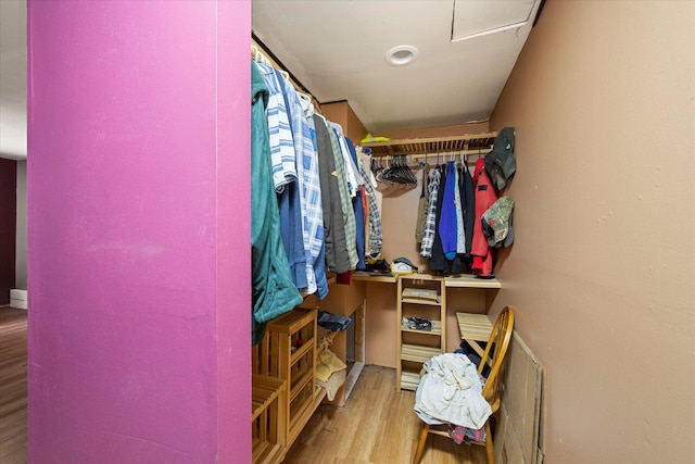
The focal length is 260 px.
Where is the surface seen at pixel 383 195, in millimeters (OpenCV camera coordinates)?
(367, -372, 2650)

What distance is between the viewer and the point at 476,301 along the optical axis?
7.79 feet

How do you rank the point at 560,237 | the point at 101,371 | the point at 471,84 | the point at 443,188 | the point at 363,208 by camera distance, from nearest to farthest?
the point at 101,371 < the point at 560,237 < the point at 363,208 < the point at 471,84 < the point at 443,188

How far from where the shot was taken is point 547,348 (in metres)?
1.09

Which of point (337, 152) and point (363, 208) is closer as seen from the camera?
point (337, 152)

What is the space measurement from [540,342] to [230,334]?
4.18 ft

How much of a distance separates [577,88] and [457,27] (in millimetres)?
710

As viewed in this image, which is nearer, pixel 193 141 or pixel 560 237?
pixel 193 141

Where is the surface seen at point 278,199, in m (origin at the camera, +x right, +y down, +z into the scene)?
(-0.23, -0.11, 0.87)

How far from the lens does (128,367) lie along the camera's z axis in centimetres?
63

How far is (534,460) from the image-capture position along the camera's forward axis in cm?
108

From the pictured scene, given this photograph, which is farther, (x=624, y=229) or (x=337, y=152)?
(x=337, y=152)

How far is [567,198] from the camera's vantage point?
3.17ft

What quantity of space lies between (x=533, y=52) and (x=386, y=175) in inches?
50.9

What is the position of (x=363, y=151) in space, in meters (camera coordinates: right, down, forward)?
(0.12, -0.59, 1.93)

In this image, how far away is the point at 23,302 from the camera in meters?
4.05

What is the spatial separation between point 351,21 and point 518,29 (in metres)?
0.84

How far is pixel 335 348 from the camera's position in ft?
6.93

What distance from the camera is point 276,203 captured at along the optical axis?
0.77 metres

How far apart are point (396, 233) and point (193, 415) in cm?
223

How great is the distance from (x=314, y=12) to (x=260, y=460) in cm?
195

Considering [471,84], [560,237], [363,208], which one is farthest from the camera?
[471,84]

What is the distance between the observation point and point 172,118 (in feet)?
1.92
